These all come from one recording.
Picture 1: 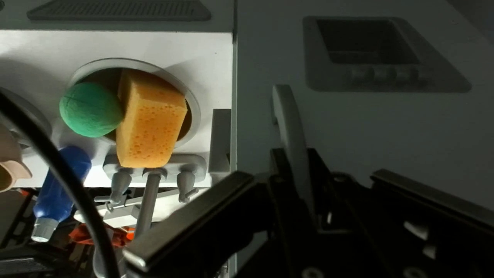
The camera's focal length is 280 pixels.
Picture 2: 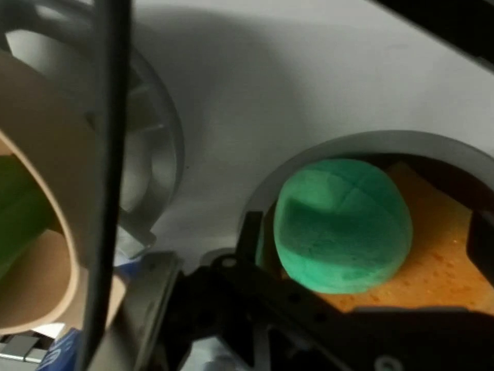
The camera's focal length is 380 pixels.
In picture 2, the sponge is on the right.
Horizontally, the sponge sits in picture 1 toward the left.
